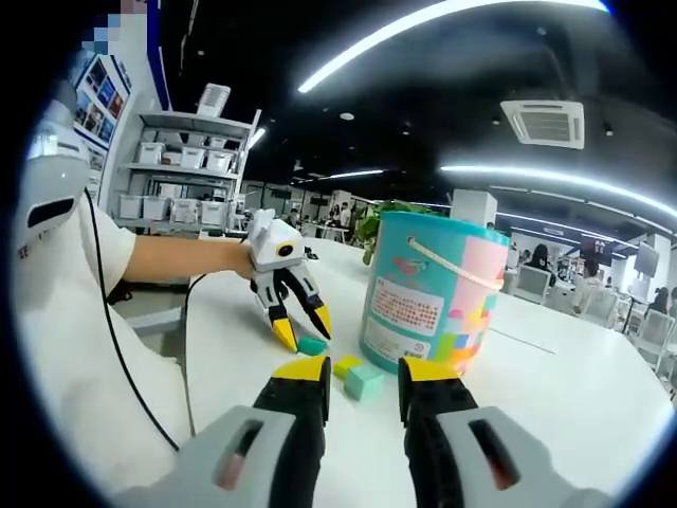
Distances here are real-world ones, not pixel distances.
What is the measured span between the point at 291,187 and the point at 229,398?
645.2cm

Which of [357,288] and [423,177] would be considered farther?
[423,177]

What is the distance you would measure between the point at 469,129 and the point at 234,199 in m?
3.224

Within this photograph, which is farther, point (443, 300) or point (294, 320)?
point (294, 320)

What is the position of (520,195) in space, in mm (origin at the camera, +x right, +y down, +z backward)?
(4061, -1544, -4165)

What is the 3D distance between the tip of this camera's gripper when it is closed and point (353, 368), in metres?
0.112

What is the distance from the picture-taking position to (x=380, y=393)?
0.719ft

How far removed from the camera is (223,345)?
0.783ft

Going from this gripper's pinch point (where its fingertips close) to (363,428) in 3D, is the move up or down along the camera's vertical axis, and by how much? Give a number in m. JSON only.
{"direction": "down", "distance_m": 0.104}

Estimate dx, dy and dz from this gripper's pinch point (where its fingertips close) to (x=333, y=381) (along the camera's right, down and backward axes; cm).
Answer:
(-3.6, 8.7, -10.0)

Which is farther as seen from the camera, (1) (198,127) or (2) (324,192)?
(2) (324,192)

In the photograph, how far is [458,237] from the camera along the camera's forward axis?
0.721 ft

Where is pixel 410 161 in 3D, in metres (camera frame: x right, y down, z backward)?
(1.228, -2.133, -4.455)

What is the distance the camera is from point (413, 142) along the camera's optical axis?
3576 mm

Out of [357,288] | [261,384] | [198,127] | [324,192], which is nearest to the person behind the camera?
[261,384]

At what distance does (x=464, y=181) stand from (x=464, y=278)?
5.457 m

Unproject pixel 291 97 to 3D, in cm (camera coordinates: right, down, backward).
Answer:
(-99.3, -249.9, -269.1)

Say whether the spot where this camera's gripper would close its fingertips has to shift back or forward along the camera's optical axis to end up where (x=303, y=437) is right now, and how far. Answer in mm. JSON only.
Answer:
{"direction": "back", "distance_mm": 78}

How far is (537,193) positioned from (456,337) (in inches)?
220.72

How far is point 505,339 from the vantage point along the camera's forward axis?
39.7cm

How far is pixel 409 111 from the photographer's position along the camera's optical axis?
2610mm

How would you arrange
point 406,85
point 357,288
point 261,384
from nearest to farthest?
point 261,384 < point 357,288 < point 406,85

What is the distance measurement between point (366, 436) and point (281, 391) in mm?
141

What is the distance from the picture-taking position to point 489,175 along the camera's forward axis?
3.881 m

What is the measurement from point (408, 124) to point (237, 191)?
271.9cm

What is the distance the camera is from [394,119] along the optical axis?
9.663 ft

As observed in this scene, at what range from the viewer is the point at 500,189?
4.349 m
